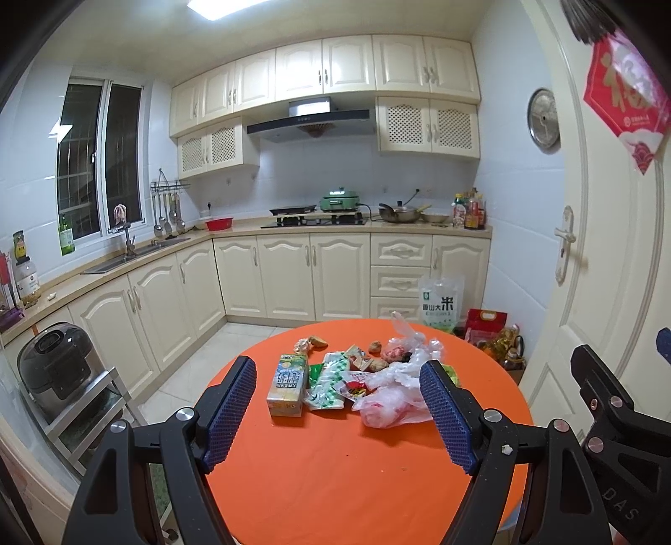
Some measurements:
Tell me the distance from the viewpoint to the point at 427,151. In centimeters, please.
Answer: 153.1 cm
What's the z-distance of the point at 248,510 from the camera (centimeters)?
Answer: 20.7 cm
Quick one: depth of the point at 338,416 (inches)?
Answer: 13.7 in
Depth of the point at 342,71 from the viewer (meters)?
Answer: 1.333 m
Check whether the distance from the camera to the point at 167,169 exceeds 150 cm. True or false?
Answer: true
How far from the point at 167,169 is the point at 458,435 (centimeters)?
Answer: 264.7 cm
